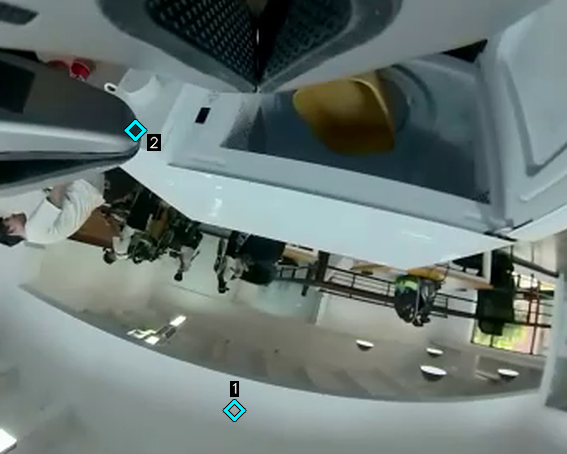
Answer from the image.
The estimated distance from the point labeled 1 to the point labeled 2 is 115.4 in.
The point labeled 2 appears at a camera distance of 3.9 in.
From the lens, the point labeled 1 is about 88.5 in away.
